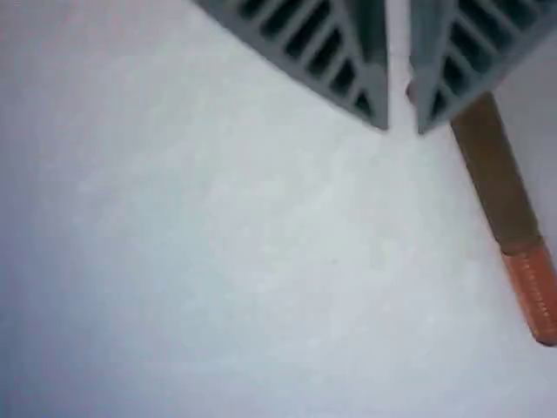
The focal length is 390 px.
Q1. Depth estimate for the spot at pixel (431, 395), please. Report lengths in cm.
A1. 16.0 cm

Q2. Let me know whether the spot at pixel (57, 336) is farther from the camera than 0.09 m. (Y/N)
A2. Y

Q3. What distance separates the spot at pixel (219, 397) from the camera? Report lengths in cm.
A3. 16.1 cm

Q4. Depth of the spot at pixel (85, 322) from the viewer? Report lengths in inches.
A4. 7.0 in

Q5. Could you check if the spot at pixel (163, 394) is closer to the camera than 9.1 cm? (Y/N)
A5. N

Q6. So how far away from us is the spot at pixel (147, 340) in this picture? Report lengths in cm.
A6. 17.2 cm

